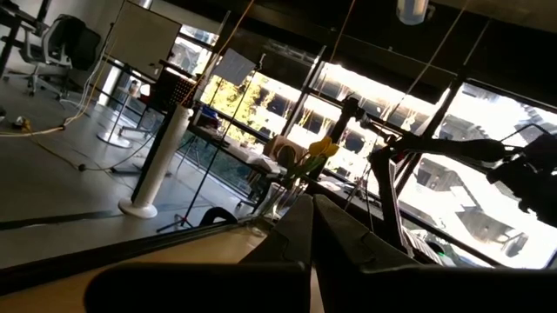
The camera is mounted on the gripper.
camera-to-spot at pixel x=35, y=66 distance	3.81 m
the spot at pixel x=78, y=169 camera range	2.39 m
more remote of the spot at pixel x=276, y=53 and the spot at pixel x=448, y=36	The spot at pixel x=276, y=53
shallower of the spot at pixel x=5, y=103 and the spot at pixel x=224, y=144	The spot at pixel x=224, y=144
